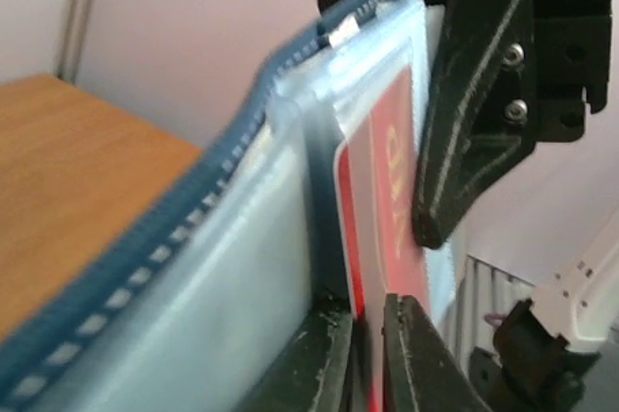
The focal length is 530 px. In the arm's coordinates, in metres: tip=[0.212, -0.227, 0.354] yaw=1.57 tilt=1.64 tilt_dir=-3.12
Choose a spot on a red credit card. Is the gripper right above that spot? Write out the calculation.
Red credit card: pixel (376, 159)
Spot straight below the gripper: (368, 324)
Error right in the image ≈ -0.008 m
Error up in the image ≈ 0.016 m
Image right, in the arm's axes = (cos(yaw), sin(yaw)) = (cos(1.57), sin(1.57)) = (0.001, 1.000)
Image up, in the arm's axes = (-sin(yaw), cos(yaw)) = (-1.000, 0.001)
Move = error right * image right + error up * image up = -0.008 * (0.001, 1.000) + 0.016 * (-1.000, 0.001) = (-0.016, -0.008) m
Target = tip + move = (0.212, -0.227) + (-0.016, -0.008) = (0.196, -0.235) m
Distance to move = sqrt((-0.016)^2 + (-0.008)^2) = 0.018 m
Lined up (within 0.02 m)? 0.018 < 0.02, so yes
